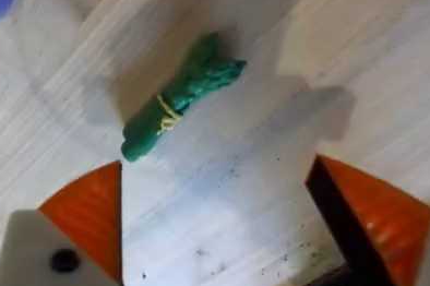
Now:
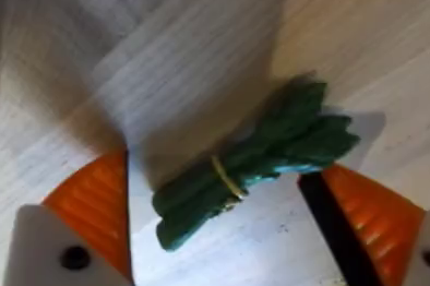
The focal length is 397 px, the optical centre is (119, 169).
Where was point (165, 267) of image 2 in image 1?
[147, 208]
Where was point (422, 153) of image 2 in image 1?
[323, 109]
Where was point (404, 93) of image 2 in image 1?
[287, 60]
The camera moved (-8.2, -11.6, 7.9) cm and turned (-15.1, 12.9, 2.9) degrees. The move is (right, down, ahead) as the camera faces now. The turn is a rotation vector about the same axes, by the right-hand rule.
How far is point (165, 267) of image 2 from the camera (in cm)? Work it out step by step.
Match in image 1: (147, 208)
Lens distortion: small
Corrected for the turn = (147, 208) rotated by (15.1, -12.9, -2.9) degrees = (56, 103)
Disparity in y = 103 - 267 = -164 px
Pixels from centre = 103 - 169 = -66 px
Depth = (focal length * move down - pixels from centre * move ahead) / disparity = (397 * (-11.6) - (-66) * 7.9) / (-164) = (-4605.2 - (-521.4)) / (-164) = -4083.8 / (-164) = 24.9 cm
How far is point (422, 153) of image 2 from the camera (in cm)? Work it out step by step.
Match in image 1: (323, 109)
Lens distortion: small
Corrected for the turn = (323, 109) rotated by (15.1, -12.9, -2.9) degrees = (225, -3)
Disparity in x = 225 - 422 = -197 px
Pixels from centre = 225 - 119 = 106 px
Depth = (focal length * move right - pixels from centre * move ahead) / disparity = (397 * (-8.2) - 106 * 7.9) / (-197) = (-3255.4 - 837.4) / (-197) = -4092.8 / (-197) = 20.8 cm
